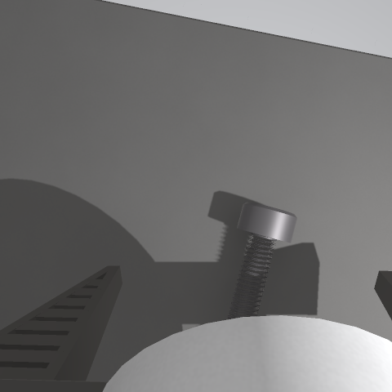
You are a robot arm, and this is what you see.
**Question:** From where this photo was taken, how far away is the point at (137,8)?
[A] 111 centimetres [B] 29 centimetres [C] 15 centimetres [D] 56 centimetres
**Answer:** [C]

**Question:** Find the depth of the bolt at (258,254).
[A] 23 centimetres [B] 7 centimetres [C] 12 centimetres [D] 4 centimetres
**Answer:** [C]

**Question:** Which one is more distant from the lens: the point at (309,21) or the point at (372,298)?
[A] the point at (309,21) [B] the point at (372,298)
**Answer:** [A]

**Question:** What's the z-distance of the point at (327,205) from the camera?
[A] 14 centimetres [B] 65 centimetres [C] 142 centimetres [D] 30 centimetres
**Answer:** [A]

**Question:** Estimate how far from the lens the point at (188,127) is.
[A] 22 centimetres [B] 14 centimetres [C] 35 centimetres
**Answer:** [B]

